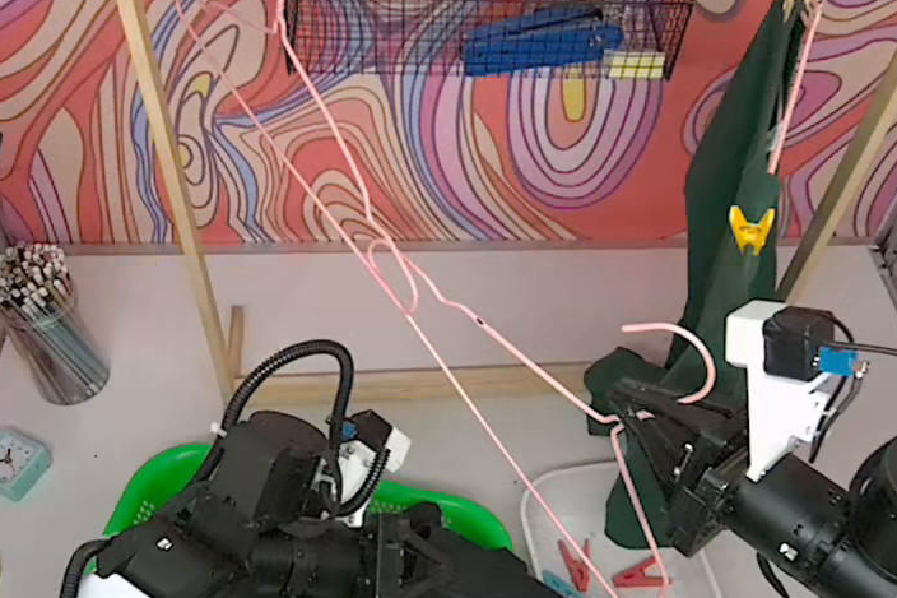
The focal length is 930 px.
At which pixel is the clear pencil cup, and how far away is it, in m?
(36, 291), 0.942 m
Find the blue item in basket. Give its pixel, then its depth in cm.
(519, 45), 83.6 cm
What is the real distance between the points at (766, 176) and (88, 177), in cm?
83.8
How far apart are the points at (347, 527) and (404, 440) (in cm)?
8.7
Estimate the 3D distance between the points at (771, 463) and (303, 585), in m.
0.321
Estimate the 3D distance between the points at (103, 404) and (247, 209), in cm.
31.5
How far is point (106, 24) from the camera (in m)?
1.024
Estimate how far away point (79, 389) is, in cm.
105.6
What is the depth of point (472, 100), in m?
1.111
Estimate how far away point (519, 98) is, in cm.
111.0
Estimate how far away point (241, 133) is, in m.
1.143
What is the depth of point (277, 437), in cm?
61.5
